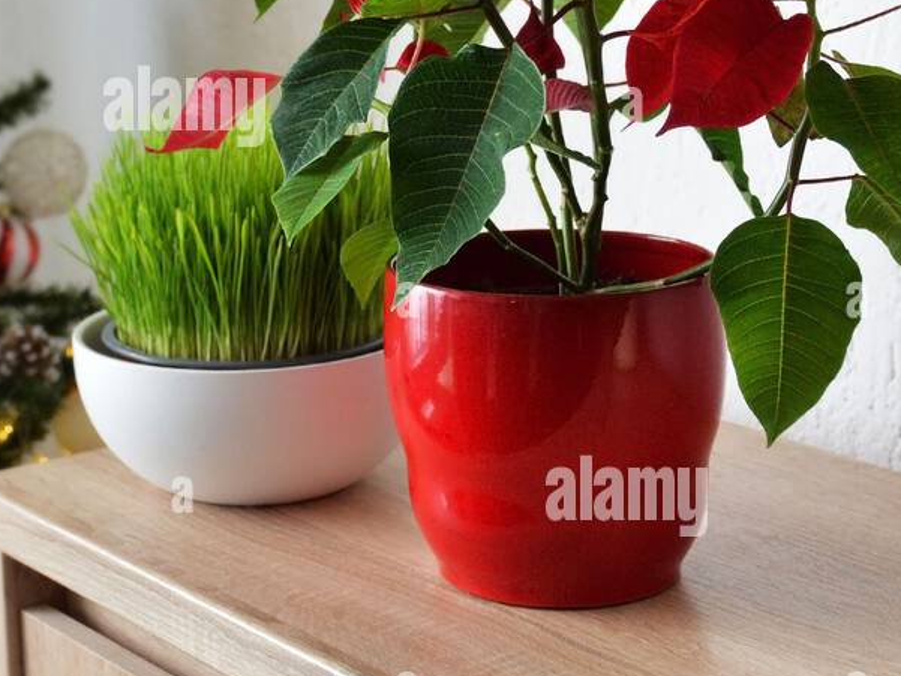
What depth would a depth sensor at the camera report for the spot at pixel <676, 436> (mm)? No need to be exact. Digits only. 1087
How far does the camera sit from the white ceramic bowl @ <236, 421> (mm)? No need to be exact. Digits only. 1222
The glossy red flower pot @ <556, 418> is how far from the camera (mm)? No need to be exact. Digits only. 1078
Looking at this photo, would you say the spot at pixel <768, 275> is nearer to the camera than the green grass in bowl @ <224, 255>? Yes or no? yes
